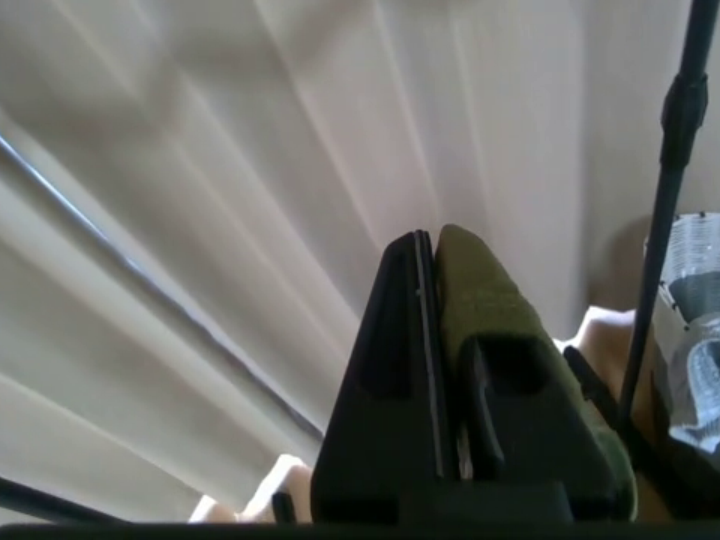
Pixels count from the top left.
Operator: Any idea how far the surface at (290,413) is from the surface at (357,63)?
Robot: roughly 67.5 centimetres
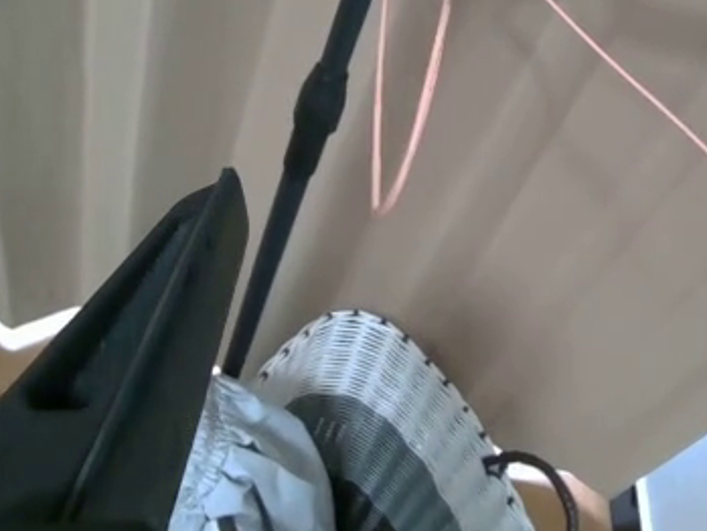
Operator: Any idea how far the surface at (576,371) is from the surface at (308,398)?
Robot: roughly 44.2 centimetres
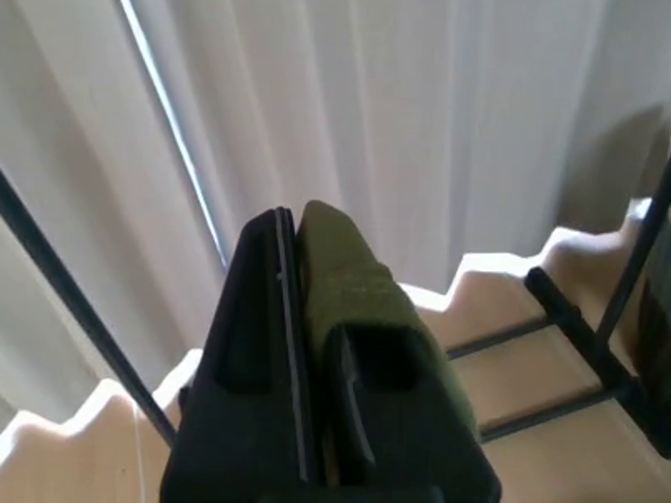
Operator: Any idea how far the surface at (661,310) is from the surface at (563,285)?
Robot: roughly 25.7 centimetres
